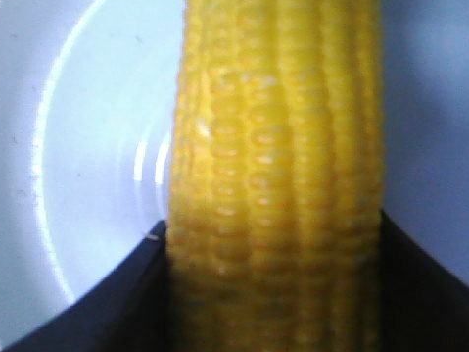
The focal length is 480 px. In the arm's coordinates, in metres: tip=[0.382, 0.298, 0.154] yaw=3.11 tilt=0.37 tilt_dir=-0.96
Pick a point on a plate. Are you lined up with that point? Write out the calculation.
Plate: at (66, 98)
Where the gripper would land: (276, 254)
Offset right in the picture ≈ -0.068 m
Offset up in the picture ≈ 0.039 m
Picture right, in the arm's axes = (cos(yaw), sin(yaw)) = (cos(3.11), sin(3.11)) = (-1.000, 0.032)
Picture up, in the arm's axes = (-sin(yaw), cos(yaw)) = (-0.032, -1.000)
Move = offset right × picture right + offset up × picture up = -0.068 × (-1.000, 0.032) + 0.039 × (-0.032, -1.000) = (0.067, -0.041) m
New position = tip + move = (0.382, 0.298) + (0.067, -0.041) = (0.449, 0.257) m
Distance to move = √(0.067² + (-0.041)²) = 0.079 m
Lined up (within 0.02 m)? 0.079 ≥ 0.02, so no
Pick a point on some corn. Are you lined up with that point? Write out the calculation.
Corn: at (274, 199)
Where the gripper would land: (276, 254)
Offset right in the picture ≈ 0.007 m
Offset up in the picture ≈ 0.020 m
Picture right, in the arm's axes = (cos(yaw), sin(yaw)) = (cos(3.11), sin(3.11)) = (-1.000, 0.032)
Picture up, in the arm's axes = (-sin(yaw), cos(yaw)) = (-0.032, -1.000)
Move = offset right × picture right + offset up × picture up = 0.007 × (-1.000, 0.032) + 0.020 × (-0.032, -1.000) = (-0.008, -0.020) m
New position = tip + move = (0.382, 0.298) + (-0.008, -0.020) = (0.374, 0.278) m
Distance to move = √((-0.008)² + (-0.020)²) = 0.022 m
Lined up (within 0.02 m)? 0.022 ≥ 0.02, so no
